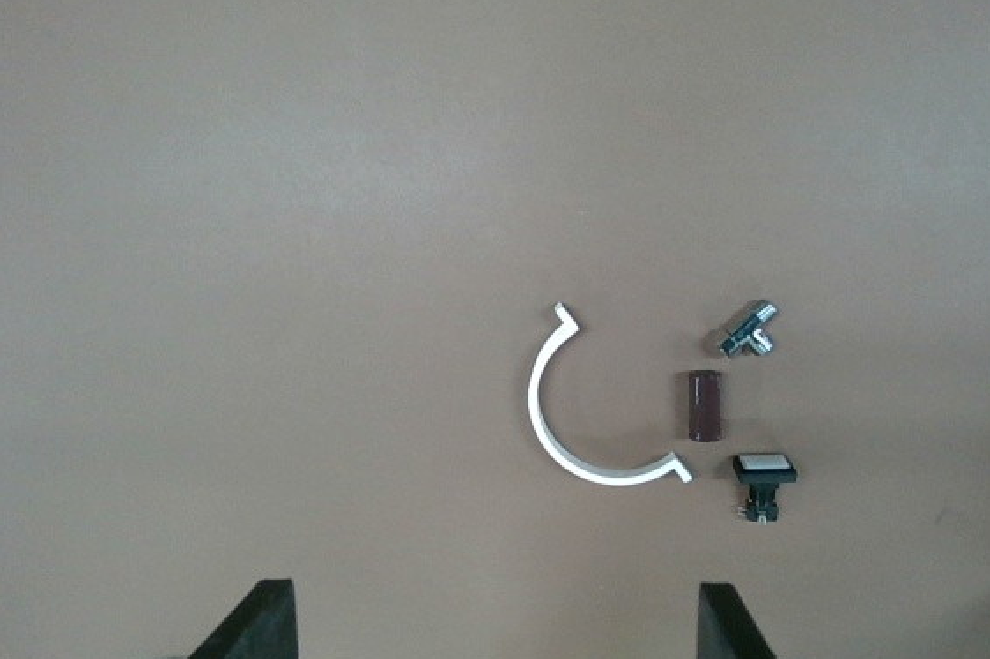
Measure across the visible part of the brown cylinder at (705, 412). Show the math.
Actual size ≈ 6.4 cm
Edge pixels: (705, 370), (705, 441)
Apparent size = 441 − 370 = 71 px
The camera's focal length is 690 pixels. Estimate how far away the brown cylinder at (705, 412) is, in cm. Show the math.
Depth = focal length × actual size / apparent size = 690 × 6.4 / 71 = 62.2 cm
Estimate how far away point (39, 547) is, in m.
0.686
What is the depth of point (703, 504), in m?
0.647
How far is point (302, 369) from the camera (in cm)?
64.2
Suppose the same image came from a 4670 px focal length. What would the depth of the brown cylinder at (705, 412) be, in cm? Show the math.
Depth = focal length × actual size / apparent size = 4670 × 6.4 / 71 = 421.0 cm
